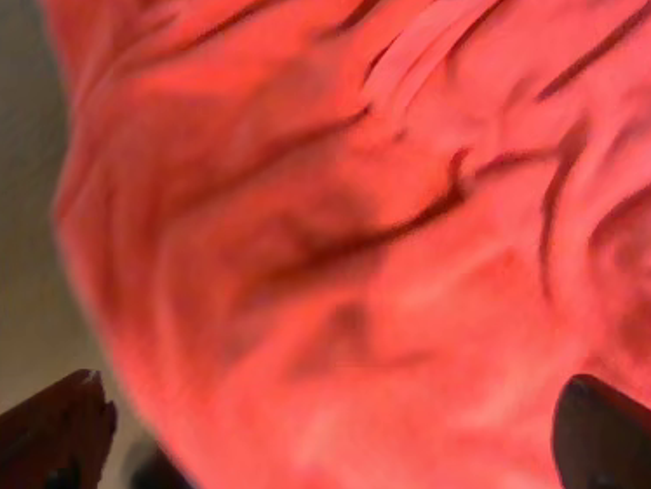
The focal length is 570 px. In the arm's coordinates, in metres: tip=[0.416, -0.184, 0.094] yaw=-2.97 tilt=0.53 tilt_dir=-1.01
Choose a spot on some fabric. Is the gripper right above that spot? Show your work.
Fabric: pixel (481, 160)
Spot straight below the gripper: (388, 326)
Offset right in the picture ≈ 0.028 m
Offset up in the picture ≈ 0.049 m
Picture right, in the arm's axes = (cos(yaw), sin(yaw)) = (cos(-2.97), sin(-2.97)) = (-0.985, -0.171)
Picture up, in the arm's axes = (-sin(yaw), cos(yaw)) = (0.171, -0.985)
Move = offset right * picture right + offset up * picture up = 0.028 * (-0.985, -0.171) + 0.049 * (0.171, -0.985) = (-0.019, -0.053) m
Target = tip + move = (0.416, -0.184) + (-0.019, -0.053) = (0.397, -0.237) m
Length of the move = sqrt((-0.019)^2 + (-0.053)^2) = 0.056 m
Lined up (within 0.02 m)? 0.056 >= 0.02, so no
